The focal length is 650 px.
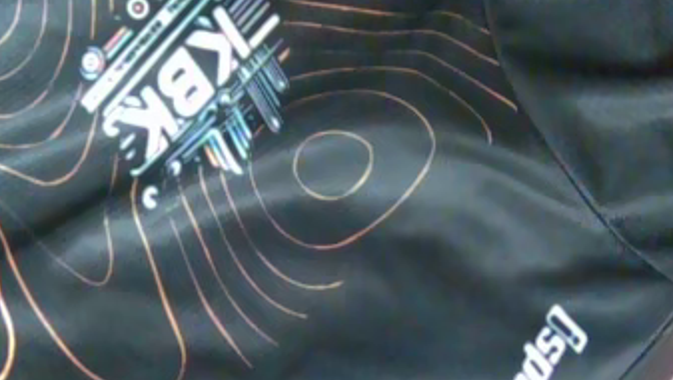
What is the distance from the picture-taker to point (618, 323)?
0.22 m

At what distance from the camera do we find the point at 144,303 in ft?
0.73

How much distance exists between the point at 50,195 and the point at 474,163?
0.14 metres

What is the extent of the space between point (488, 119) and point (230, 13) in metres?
0.09

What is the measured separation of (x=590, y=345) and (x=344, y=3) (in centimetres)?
14.0

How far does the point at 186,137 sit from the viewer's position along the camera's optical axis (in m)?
0.22

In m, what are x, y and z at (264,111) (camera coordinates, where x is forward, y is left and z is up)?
(0.222, 0.025, 0.027)

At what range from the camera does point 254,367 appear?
0.707 ft

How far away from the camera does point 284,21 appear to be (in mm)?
223

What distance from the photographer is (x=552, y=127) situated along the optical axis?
0.719ft

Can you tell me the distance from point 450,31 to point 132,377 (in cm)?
16.0

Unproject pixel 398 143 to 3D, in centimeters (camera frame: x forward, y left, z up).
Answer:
(21.8, -2.0, 1.5)

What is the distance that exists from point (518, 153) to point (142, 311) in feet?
0.45

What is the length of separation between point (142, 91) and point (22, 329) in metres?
0.10

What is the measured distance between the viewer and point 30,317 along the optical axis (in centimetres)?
22.0

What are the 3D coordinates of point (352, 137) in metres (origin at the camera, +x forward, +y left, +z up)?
(0.220, -0.005, 0.017)

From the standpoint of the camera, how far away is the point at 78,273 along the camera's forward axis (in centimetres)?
22.1

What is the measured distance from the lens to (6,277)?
0.22m
